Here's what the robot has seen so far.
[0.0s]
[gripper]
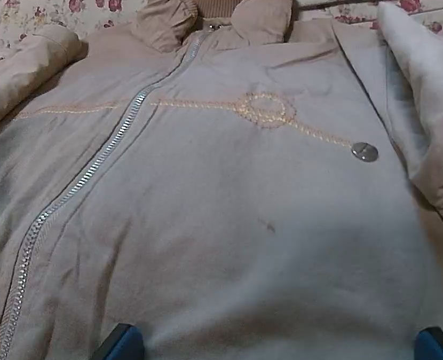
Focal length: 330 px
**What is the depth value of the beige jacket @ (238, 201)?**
13.9 cm

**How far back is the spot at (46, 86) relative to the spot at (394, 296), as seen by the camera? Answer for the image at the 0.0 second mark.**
18.7 cm

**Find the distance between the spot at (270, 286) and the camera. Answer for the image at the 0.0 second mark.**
10.7 cm

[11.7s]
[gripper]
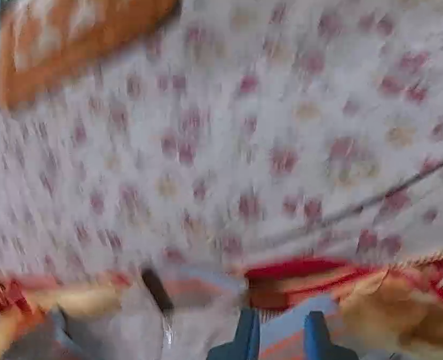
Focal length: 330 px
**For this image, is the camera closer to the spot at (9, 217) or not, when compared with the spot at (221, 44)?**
no

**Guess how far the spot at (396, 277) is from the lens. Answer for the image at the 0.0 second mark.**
10.2 cm

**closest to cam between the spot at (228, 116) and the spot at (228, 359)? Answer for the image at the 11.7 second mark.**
the spot at (228, 359)

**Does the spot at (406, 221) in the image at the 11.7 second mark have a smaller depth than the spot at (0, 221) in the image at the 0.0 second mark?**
no

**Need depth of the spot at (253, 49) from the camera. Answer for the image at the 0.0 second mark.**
25.9 cm

